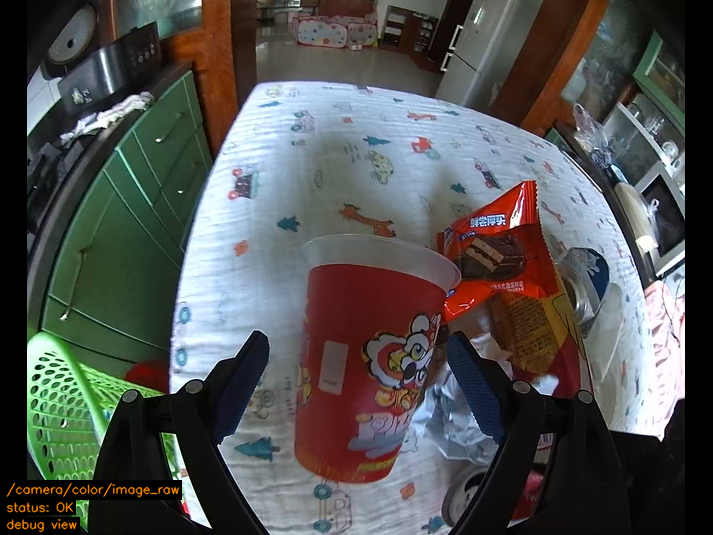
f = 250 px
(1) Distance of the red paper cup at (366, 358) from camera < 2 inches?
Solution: no
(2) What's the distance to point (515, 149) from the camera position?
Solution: I'd estimate 13.4 inches.
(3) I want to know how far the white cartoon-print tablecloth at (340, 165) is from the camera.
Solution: Around 9.5 inches.
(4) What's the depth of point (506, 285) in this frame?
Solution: About 4.8 inches from the camera.
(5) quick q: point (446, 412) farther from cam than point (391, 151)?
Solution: no
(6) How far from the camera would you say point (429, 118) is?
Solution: Point (429, 118) sits about 12.5 inches away.
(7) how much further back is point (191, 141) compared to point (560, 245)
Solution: I'd say 14.2 inches.
